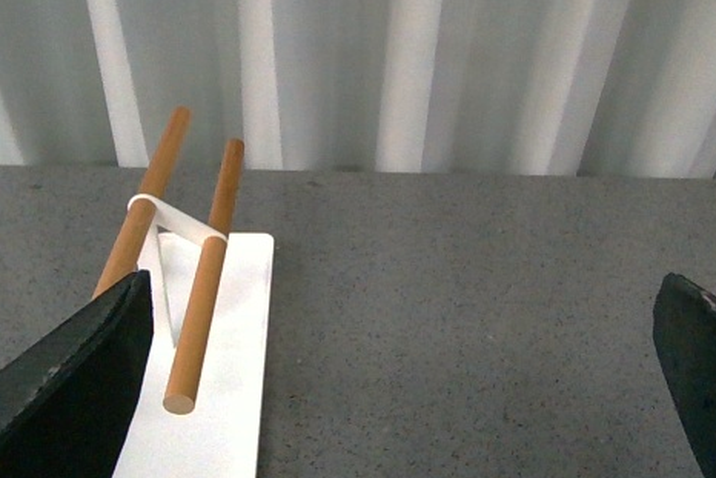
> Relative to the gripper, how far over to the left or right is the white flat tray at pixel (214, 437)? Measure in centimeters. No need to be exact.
Best guess: 9 cm to the left.
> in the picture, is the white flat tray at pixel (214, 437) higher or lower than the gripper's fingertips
The white flat tray at pixel (214, 437) is lower in the picture.
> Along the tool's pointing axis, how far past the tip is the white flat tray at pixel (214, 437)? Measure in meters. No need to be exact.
About 0.17 m.
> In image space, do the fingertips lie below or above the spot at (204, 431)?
In the photo, the fingertips are above the spot at (204, 431).
